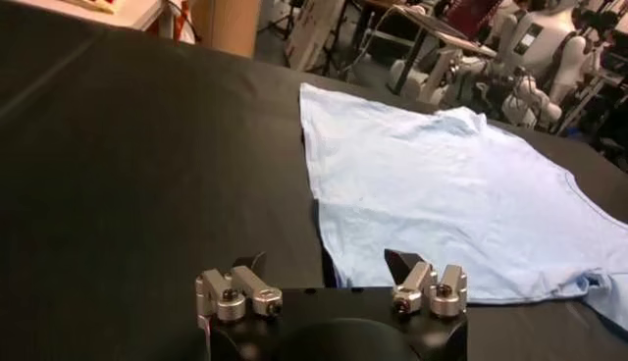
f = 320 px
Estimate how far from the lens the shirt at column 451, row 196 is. 464mm
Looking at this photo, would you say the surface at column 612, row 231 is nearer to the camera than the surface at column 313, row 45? Yes
